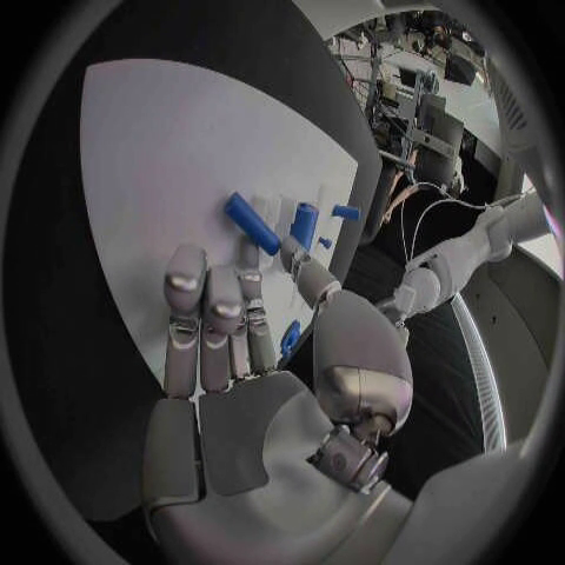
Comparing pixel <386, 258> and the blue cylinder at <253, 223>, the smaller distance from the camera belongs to the blue cylinder at <253, 223>.
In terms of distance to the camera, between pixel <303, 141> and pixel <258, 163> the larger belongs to pixel <303, 141>.
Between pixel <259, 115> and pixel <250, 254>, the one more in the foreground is pixel <259, 115>.
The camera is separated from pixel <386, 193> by 1102 mm.
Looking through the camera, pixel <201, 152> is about 76 mm away.
